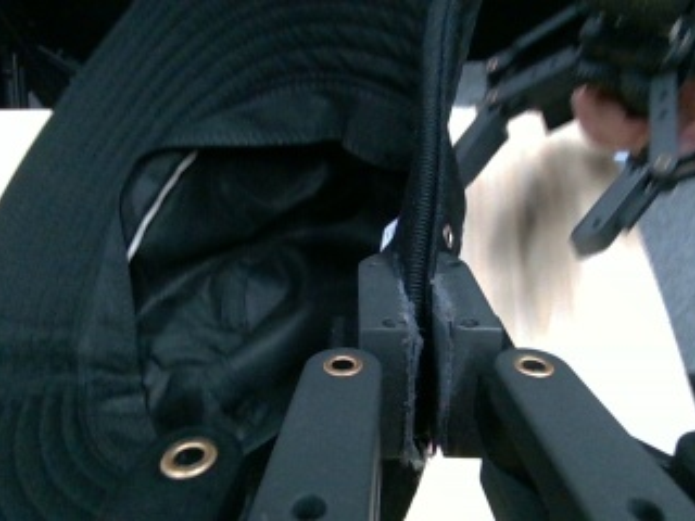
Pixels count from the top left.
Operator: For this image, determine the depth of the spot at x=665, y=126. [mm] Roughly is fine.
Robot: 197 millimeters.
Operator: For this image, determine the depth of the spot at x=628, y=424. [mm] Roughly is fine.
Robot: 226 millimeters.
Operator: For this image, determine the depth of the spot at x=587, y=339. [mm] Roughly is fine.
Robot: 254 millimeters.
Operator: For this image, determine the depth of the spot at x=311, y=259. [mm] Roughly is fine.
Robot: 280 millimeters.
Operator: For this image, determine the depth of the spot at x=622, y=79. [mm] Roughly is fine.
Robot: 221 millimeters.
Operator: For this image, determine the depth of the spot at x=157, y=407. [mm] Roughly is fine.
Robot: 255 millimeters.
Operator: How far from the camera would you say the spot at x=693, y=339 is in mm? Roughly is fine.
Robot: 989 millimeters.
